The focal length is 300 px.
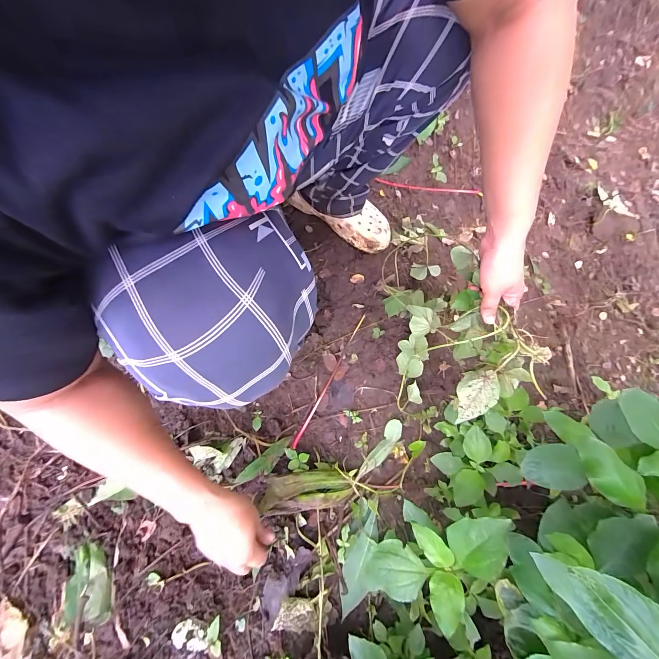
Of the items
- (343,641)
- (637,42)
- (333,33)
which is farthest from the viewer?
(637,42)

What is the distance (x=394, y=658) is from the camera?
15.37 inches

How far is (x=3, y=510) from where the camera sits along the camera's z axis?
0.508m

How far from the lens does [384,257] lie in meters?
0.672

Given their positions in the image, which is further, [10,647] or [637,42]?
[637,42]

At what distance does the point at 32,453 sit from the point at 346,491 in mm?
554

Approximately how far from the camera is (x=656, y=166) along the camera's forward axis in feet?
3.866

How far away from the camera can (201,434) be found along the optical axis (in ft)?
1.760

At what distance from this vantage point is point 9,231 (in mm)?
140

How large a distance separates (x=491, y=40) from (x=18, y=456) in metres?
0.897

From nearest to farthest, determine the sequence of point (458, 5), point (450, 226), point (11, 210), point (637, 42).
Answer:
point (11, 210), point (458, 5), point (450, 226), point (637, 42)

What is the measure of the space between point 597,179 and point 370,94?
1207 mm

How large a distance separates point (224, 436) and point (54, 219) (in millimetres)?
469

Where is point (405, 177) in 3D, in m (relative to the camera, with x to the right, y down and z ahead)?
(0.211, -0.425, 0.828)

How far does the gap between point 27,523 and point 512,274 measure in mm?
863

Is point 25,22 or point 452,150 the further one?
point 452,150

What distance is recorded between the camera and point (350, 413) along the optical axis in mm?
563

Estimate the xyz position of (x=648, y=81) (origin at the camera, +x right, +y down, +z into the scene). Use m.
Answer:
(1.379, -1.075, 1.285)

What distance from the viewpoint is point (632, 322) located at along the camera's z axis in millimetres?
880

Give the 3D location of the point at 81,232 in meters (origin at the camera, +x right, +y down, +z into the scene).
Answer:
(-0.134, -0.052, 0.160)

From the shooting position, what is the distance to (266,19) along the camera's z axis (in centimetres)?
18.2

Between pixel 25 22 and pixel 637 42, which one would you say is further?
pixel 637 42

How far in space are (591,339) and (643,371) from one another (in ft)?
0.561
